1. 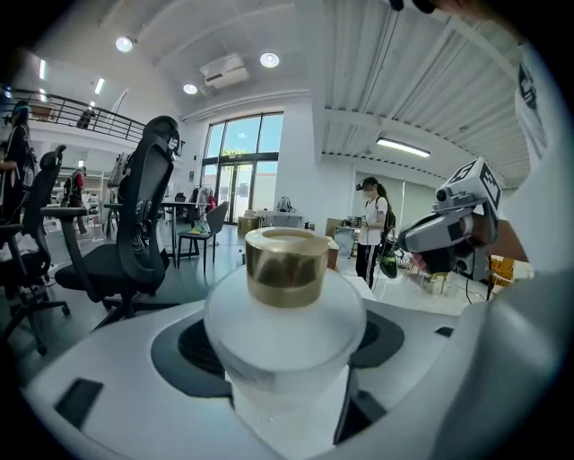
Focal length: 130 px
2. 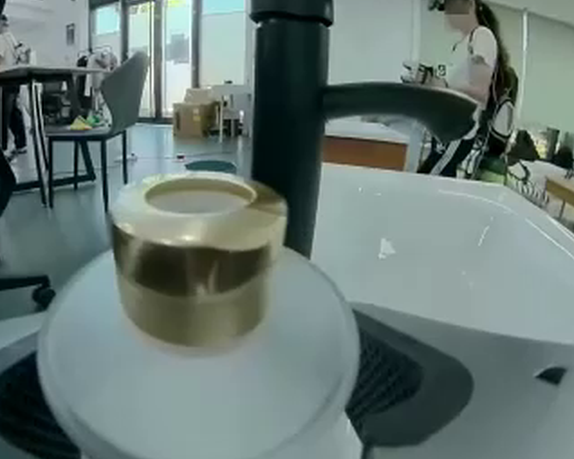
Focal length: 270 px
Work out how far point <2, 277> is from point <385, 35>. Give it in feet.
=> 13.5 ft.
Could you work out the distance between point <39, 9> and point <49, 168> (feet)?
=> 17.4 ft.
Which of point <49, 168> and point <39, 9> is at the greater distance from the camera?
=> Point <39, 9>.
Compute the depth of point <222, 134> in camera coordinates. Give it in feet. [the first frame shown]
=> 14.1 ft.
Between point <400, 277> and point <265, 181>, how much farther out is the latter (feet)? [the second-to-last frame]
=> 6.6 ft.
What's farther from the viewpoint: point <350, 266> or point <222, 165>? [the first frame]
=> Point <222, 165>.
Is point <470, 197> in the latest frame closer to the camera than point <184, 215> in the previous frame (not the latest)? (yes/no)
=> Yes.
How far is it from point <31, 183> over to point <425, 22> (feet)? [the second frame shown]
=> 14.6 ft.
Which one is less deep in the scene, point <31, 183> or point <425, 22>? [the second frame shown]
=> Point <31, 183>.
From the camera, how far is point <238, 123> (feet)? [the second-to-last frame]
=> 13.7 ft.
